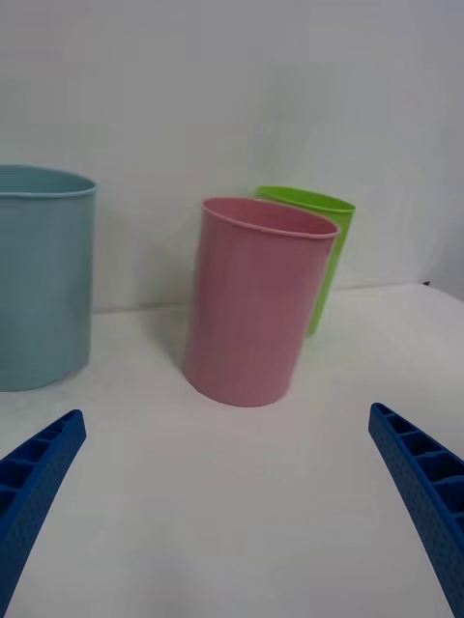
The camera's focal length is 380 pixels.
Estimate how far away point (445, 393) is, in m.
0.546
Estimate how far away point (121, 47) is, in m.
0.457
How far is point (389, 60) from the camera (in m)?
0.646
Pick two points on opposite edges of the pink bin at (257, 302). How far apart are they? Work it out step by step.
True size ≈ 27.1 cm
Edge pixels: (250, 406), (273, 200)
Apparent size = √((273 − 250)² + (406 − 200)²) = 207 px
